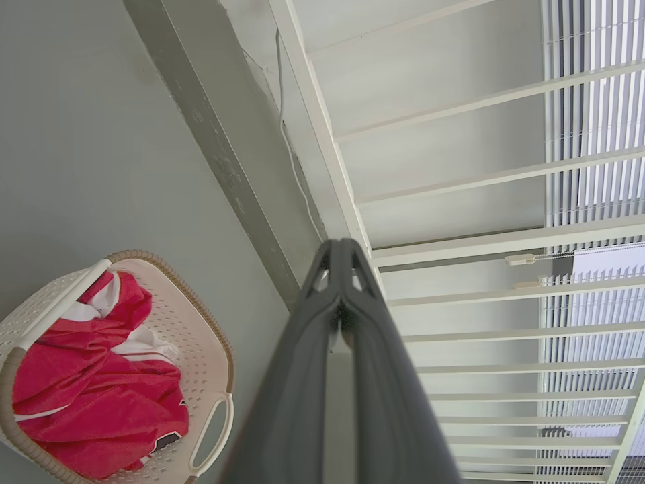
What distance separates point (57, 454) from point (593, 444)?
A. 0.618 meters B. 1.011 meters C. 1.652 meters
C
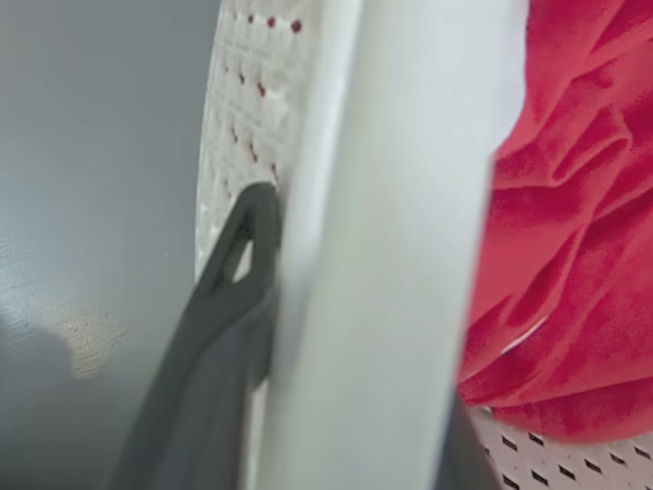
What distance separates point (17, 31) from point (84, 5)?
0.021 meters.
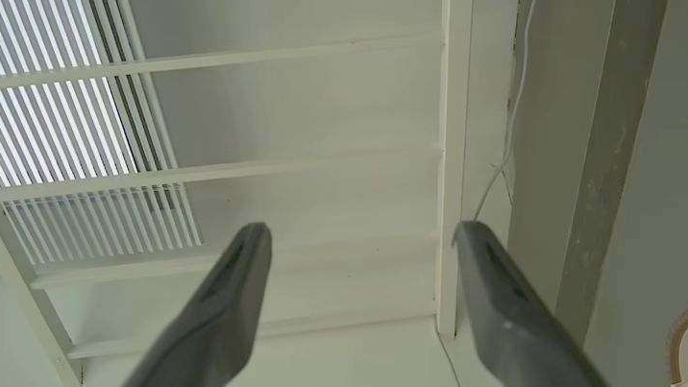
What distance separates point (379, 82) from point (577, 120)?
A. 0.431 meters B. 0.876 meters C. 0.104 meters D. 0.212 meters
A
